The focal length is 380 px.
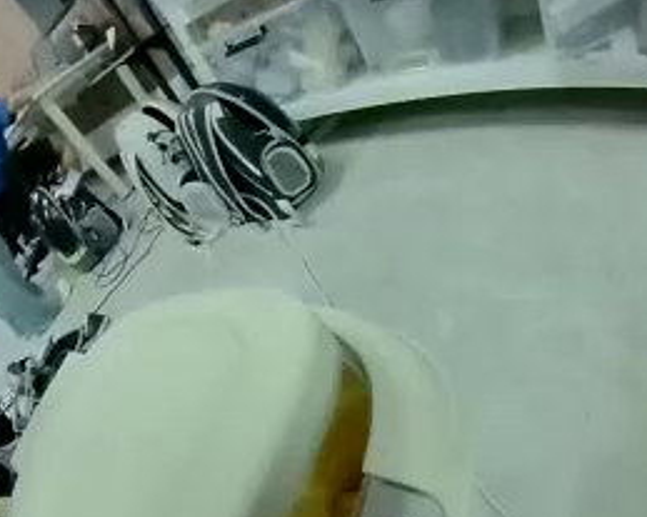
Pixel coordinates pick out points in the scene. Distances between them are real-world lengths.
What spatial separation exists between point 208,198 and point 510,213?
0.850m

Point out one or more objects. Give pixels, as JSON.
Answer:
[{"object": "bin", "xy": [166, 438]}]

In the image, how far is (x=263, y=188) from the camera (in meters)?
1.008

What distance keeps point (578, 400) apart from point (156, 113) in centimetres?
132.8

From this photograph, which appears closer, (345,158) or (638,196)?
(638,196)

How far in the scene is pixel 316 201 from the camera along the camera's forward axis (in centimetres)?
108.8

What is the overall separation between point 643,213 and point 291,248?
797mm

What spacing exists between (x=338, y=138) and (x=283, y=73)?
0.277 meters

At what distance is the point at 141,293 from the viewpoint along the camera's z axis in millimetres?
1238

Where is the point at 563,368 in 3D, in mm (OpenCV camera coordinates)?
(342, 148, 451)

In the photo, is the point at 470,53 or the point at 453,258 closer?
the point at 453,258

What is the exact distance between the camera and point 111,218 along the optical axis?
168.7 cm

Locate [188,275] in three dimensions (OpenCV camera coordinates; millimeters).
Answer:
(-408, 44, 1152)

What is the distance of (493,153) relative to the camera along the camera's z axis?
882mm

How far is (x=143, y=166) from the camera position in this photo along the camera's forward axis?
1.187 m

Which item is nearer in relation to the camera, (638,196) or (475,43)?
(638,196)

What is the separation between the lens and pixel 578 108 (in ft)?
2.859

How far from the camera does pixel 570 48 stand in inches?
27.01
